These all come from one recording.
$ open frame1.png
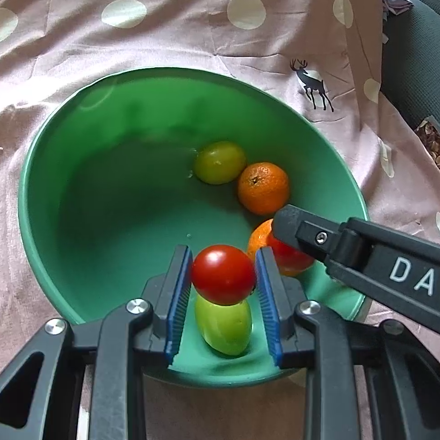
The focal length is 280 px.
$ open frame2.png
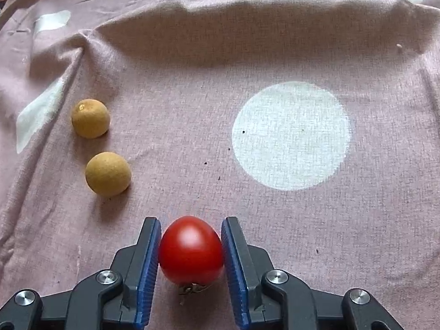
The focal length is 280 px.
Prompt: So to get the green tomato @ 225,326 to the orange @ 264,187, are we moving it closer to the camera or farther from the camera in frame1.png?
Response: Farther.

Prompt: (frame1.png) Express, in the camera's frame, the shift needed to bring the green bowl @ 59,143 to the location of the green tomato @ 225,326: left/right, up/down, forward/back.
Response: 9.4 centimeters to the right / 10.2 centimeters down / 0.4 centimeters forward.

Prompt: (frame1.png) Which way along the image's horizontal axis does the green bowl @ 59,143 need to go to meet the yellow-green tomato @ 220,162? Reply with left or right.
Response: Right.

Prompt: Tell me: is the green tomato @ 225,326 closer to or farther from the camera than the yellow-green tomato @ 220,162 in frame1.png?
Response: Closer.

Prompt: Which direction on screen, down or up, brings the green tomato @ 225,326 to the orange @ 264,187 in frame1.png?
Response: Up.

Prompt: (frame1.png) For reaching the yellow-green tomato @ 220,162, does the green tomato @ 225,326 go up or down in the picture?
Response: Up.

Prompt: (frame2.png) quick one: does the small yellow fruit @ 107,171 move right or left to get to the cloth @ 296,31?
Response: Right.

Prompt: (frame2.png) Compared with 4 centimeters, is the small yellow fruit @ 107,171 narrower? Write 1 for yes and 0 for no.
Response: 1

